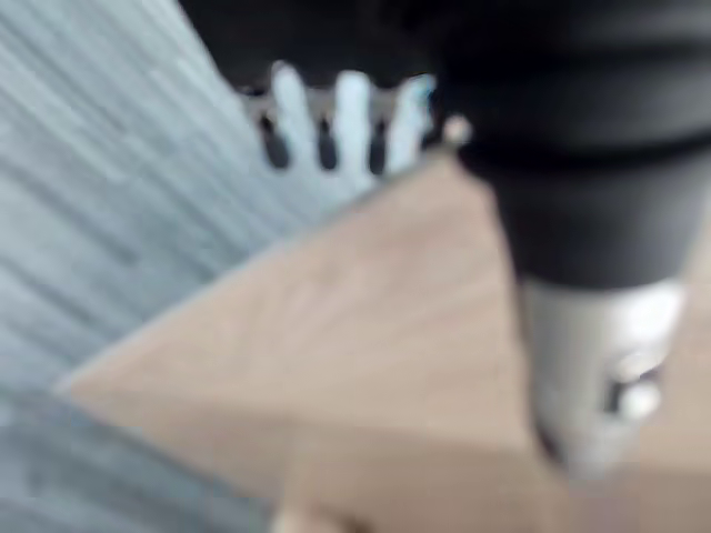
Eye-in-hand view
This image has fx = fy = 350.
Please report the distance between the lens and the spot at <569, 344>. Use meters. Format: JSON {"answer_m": 0.085}
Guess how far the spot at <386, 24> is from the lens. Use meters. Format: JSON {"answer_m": 0.067}
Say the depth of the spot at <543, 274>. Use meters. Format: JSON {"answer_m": 0.074}
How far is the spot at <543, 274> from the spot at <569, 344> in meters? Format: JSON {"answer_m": 0.023}
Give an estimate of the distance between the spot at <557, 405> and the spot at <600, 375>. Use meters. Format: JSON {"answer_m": 0.018}
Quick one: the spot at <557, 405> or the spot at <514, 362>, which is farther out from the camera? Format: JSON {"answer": "spot at <514, 362>"}
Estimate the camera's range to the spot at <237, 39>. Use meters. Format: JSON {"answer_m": 0.084}
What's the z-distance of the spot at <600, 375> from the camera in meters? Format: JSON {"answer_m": 0.088}
